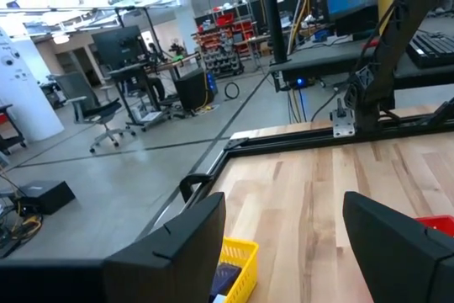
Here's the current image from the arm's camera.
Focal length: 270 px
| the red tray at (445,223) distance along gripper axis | 17cm. |
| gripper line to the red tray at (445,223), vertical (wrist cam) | Down: 13cm. |
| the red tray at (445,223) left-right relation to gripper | Right. |
